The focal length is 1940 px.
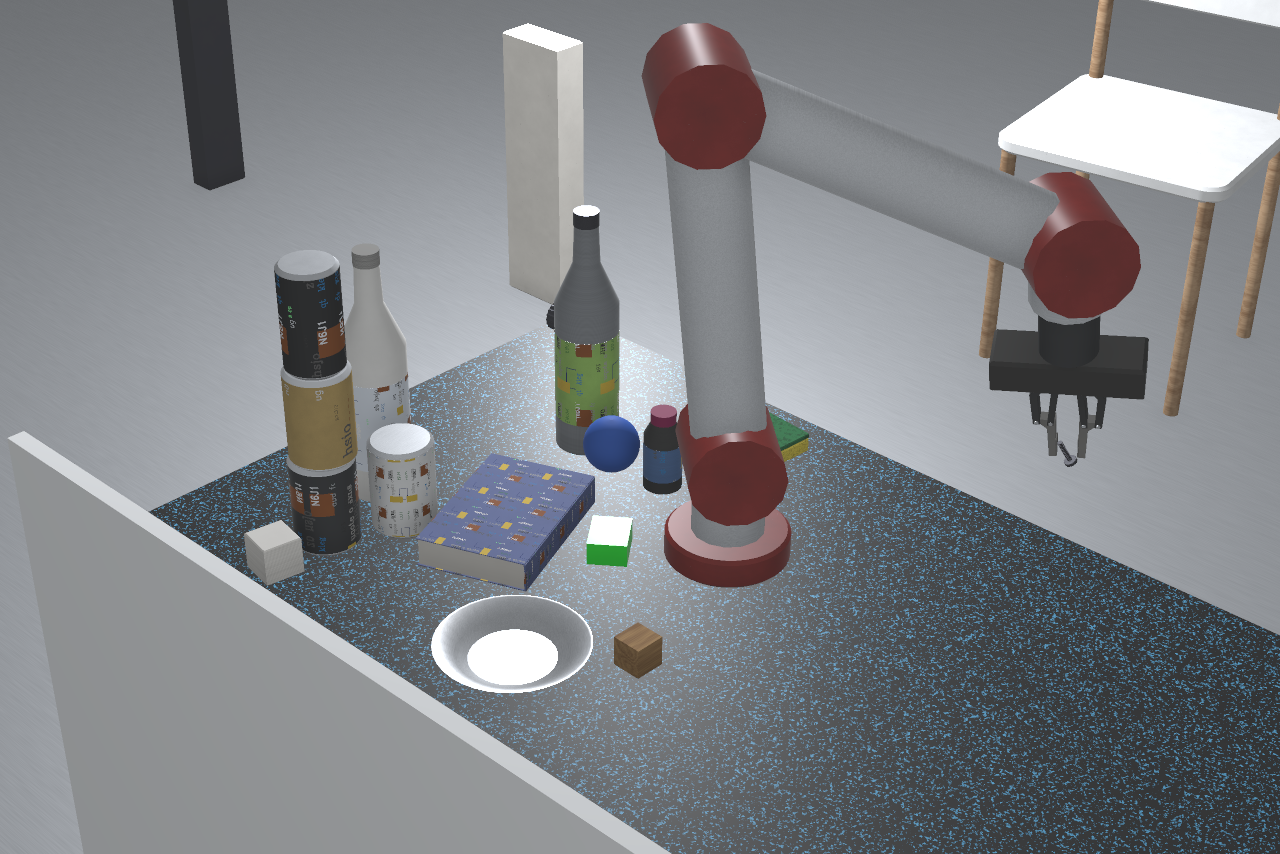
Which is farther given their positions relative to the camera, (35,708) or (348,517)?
(35,708)

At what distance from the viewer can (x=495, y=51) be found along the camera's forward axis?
5246 millimetres

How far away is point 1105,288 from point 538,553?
25.78 inches

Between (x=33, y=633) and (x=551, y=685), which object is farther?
(x=33, y=633)

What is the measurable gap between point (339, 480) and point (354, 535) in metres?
0.08

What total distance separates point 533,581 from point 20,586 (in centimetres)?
135.0

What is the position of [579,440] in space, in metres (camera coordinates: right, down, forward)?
(-0.072, 0.016, 2.300)

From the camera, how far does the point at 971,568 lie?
2117mm

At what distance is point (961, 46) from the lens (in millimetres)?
5315

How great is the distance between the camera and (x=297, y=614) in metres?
1.77

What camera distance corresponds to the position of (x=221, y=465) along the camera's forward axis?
342.7 cm

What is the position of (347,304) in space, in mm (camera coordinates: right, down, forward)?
(-597, -250, 3962)

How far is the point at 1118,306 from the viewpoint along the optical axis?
13.082 ft

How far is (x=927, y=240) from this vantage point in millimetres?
4250

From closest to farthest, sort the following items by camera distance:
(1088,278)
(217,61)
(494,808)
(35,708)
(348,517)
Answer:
(494,808)
(1088,278)
(348,517)
(35,708)
(217,61)

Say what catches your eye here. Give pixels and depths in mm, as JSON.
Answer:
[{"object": "can", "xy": [402, 479], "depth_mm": 2111}]

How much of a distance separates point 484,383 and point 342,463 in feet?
1.37

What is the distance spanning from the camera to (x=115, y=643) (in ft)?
6.69
